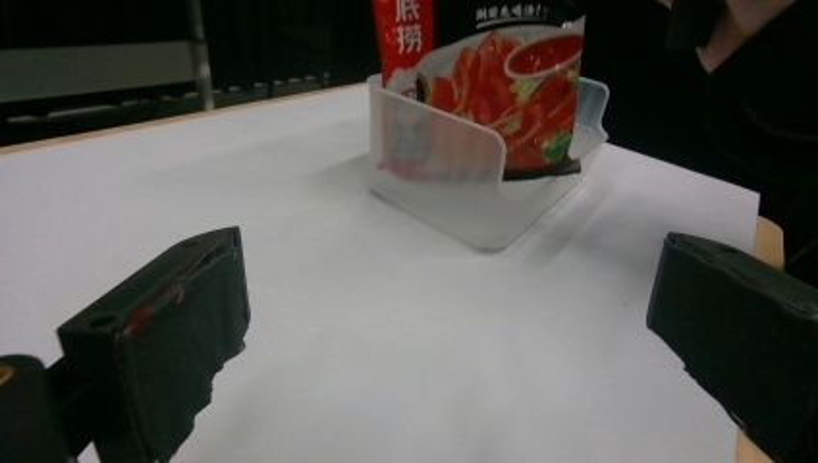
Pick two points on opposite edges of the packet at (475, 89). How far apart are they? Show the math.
Actual size ≈ 13.5 cm
Endpoints: (388, 89), (575, 89)
Apparent size = 575 − 388 = 187 px
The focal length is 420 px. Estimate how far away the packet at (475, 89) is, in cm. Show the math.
Distance = focal length × actual size ÷ apparent size = 420 × 13.5 ÷ 187 = 30.3 cm
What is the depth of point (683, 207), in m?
0.42
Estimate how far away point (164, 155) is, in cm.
36.3
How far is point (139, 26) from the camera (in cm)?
178.9
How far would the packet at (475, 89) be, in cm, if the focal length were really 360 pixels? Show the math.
Distance = focal length × actual size ÷ apparent size = 360 × 13.5 ÷ 187 = 26.0 cm
